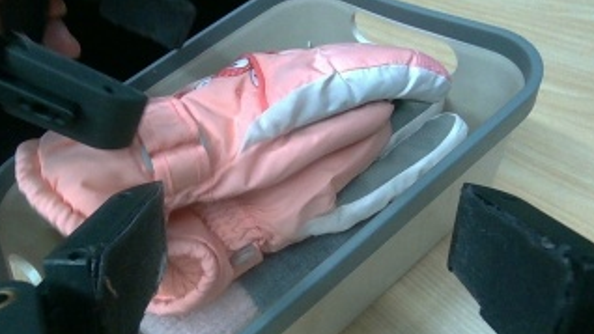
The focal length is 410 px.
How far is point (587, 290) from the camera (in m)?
0.061
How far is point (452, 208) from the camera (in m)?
0.207
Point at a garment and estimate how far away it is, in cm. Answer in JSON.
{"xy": [262, 139], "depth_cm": 16.7}
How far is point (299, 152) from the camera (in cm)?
17.3
